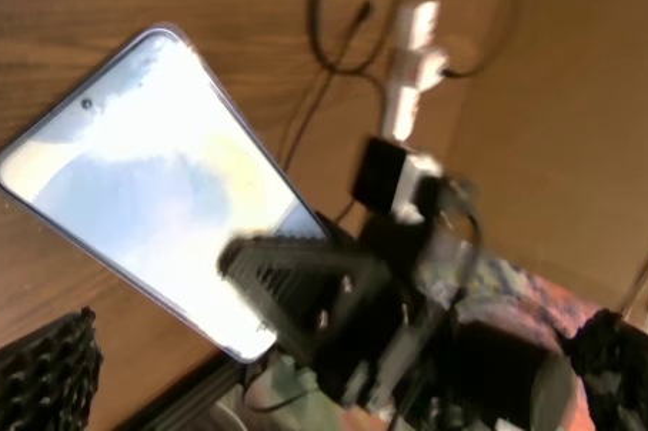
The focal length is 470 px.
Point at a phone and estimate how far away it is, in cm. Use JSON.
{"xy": [142, 169], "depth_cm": 16.5}
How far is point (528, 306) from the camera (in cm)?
103.7
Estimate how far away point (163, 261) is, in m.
0.177
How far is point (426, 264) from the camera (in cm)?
25.0
